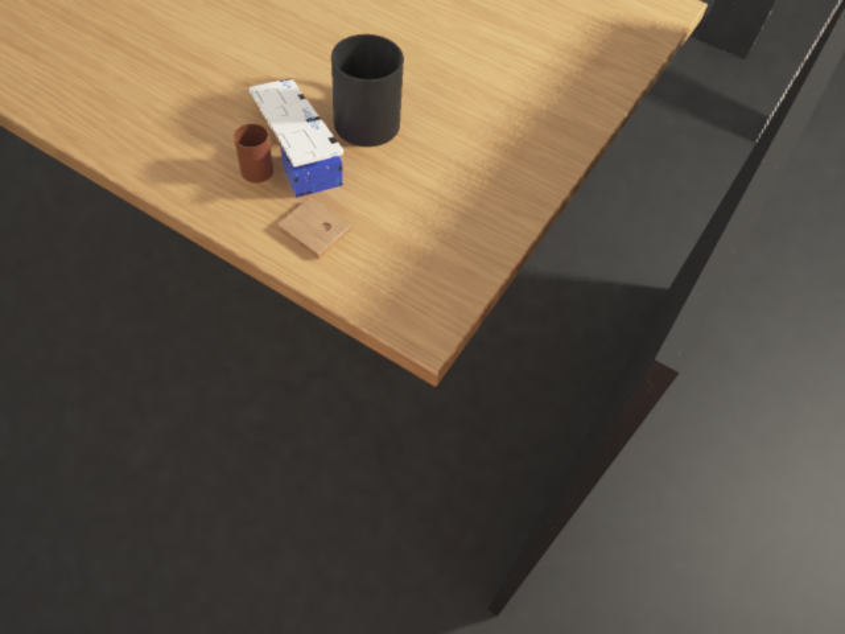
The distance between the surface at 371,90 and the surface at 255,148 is 154 mm.
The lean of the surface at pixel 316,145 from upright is 74°.
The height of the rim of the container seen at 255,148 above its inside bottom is 57 mm.
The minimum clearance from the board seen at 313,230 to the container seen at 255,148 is 64 mm.
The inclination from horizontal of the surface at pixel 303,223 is 0°.
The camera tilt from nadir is 33°.
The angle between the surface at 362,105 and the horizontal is 90°.
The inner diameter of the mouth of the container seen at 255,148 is 39 mm.
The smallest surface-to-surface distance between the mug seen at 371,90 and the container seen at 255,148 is 98 mm.
